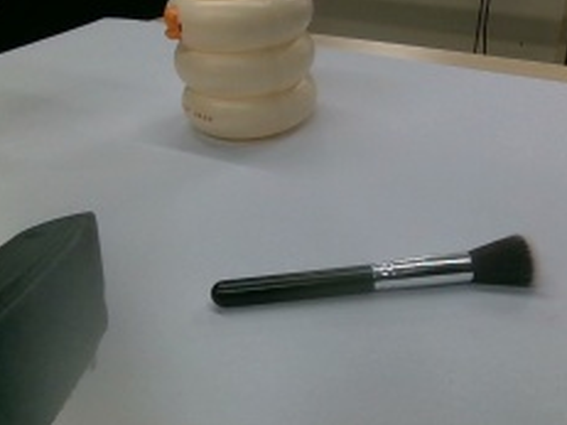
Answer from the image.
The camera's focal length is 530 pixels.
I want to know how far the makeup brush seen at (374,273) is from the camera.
As far as I can tell, the makeup brush seen at (374,273) is 0.243 m from the camera.
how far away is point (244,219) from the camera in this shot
Along the camera's viewing axis, point (244,219) is 0.305 m out.
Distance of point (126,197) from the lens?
The scene depth at point (126,197) is 0.336 m.
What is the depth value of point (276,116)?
The photo places point (276,116) at a depth of 0.374 m.
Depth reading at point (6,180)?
Point (6,180) sits 0.366 m from the camera.
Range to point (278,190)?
The z-distance from the camera to point (278,190) is 0.328 m.
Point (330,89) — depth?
Relative to the camera, point (330,89) sits at a depth of 0.455 m.
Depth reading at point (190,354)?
From the lens, point (190,354) is about 0.227 m away.
